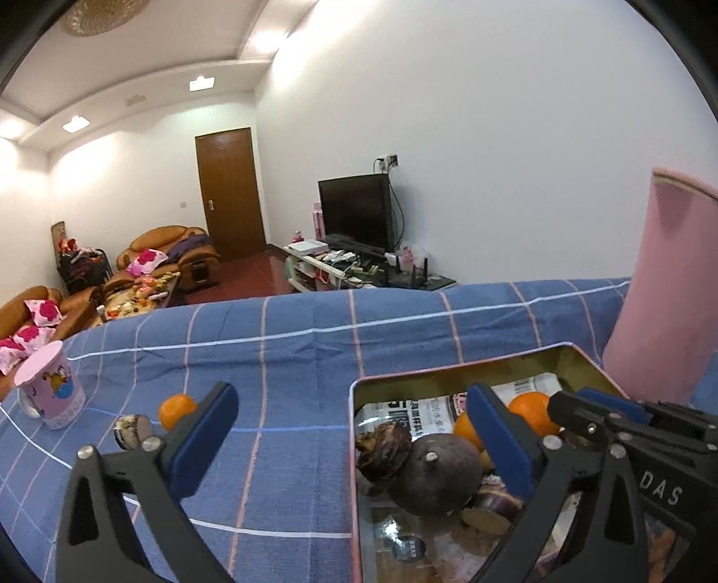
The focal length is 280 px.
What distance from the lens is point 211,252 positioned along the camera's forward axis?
114.48 inches

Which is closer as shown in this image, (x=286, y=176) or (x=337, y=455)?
(x=337, y=455)

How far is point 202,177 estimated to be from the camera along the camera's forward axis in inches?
133.51

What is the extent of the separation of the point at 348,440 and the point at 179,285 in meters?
2.361

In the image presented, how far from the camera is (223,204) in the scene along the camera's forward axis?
3727mm

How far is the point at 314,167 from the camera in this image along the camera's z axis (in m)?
2.302

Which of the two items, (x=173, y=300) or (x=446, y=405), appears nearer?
(x=446, y=405)

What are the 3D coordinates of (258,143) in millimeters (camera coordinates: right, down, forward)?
(-1453, -2576, 3606)

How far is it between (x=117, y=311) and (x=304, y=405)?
195.7 centimetres

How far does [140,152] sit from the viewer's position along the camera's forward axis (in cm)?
267.5

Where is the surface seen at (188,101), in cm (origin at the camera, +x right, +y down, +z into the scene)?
(-251.0, -317.5, 277.4)

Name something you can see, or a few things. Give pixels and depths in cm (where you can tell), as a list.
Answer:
- television (356, 215): 168.5 cm
- pink jug (663, 287)
- tin (488, 367): 19.4 cm

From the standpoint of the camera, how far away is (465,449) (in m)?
0.126

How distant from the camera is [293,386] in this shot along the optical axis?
234 mm

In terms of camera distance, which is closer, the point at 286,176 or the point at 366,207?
the point at 366,207

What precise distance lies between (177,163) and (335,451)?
14.707 ft

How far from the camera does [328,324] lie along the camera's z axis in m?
0.256

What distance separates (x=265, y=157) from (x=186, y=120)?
1.529 metres
